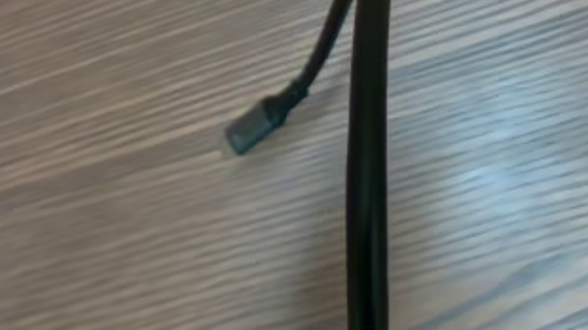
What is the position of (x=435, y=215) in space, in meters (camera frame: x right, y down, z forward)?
(0.059, 0.021, 0.251)

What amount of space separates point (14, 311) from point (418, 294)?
17.9 centimetres

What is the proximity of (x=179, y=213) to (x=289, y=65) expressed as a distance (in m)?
0.080

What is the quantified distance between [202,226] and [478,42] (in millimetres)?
142

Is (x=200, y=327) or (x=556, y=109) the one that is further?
(x=200, y=327)

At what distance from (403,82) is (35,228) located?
0.175 meters

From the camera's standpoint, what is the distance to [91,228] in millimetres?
285

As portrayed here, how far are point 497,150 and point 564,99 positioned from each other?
0.035 meters

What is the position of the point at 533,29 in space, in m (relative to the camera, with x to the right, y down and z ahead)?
(0.100, -0.057, 0.248)

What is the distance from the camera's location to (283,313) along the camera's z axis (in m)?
0.262

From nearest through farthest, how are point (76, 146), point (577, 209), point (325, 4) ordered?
point (577, 209)
point (325, 4)
point (76, 146)

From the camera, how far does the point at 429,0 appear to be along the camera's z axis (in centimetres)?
25.9

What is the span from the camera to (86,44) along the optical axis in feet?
0.961

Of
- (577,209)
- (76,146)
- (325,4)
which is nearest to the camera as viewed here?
(577,209)

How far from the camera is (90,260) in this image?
28.4cm

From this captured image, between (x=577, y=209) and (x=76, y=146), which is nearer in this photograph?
(x=577, y=209)

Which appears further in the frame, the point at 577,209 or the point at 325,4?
the point at 325,4

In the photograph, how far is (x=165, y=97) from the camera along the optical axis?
28.2 cm

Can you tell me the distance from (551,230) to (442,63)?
0.083 metres

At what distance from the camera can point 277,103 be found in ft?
0.875

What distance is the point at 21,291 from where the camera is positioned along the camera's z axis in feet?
0.951

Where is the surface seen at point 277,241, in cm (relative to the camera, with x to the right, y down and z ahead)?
(-0.6, 3.3, 26.5)

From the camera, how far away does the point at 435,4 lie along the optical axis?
0.259 metres
